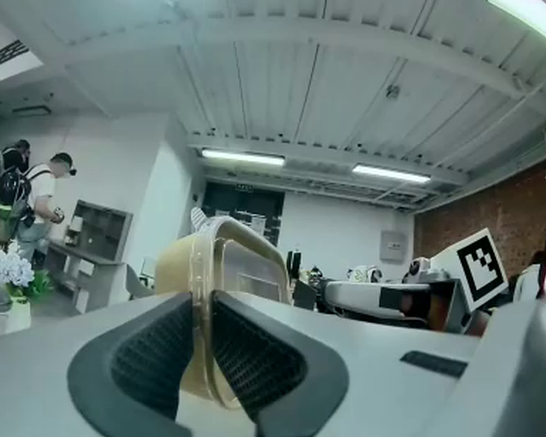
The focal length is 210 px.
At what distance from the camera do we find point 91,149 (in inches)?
97.28

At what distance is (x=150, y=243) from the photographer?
9.230ft

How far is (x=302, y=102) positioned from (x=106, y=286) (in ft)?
11.042

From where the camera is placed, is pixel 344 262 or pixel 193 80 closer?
pixel 193 80

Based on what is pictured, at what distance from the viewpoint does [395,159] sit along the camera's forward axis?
3.819m

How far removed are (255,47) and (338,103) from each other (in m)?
1.265

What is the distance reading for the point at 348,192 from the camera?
540.0 cm

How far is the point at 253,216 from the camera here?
5.416 m

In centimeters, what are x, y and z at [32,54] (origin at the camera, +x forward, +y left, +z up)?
(121.3, 315.6, 226.0)

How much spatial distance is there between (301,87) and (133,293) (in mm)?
2940

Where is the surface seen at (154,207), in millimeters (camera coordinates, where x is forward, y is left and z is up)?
(2770, 1667, 123)

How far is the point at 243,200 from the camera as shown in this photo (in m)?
5.452

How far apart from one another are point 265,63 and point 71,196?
3277 mm

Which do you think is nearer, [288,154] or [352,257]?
[288,154]

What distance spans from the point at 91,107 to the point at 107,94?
28.74 inches

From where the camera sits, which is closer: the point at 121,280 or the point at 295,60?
the point at 295,60

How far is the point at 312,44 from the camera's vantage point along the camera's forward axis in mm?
1711

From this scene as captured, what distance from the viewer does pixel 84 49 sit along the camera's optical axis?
1278 mm

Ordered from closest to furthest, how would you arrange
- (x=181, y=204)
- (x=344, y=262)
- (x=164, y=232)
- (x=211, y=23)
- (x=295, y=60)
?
(x=211, y=23), (x=295, y=60), (x=164, y=232), (x=181, y=204), (x=344, y=262)

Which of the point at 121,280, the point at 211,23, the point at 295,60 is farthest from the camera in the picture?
the point at 121,280

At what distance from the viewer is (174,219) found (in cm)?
360.9

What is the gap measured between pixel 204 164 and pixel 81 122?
2.822 metres

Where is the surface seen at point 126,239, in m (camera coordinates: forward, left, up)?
(2.299, 1.800, -0.316)
